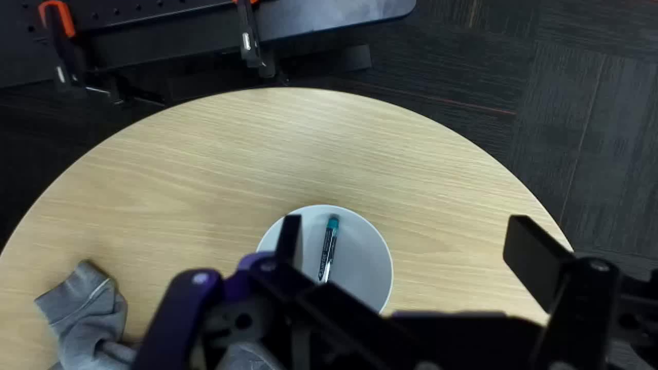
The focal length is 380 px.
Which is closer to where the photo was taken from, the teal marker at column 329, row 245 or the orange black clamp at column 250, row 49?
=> The orange black clamp.
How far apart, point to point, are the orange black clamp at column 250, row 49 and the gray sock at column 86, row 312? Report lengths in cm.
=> Roughly 39.7cm.
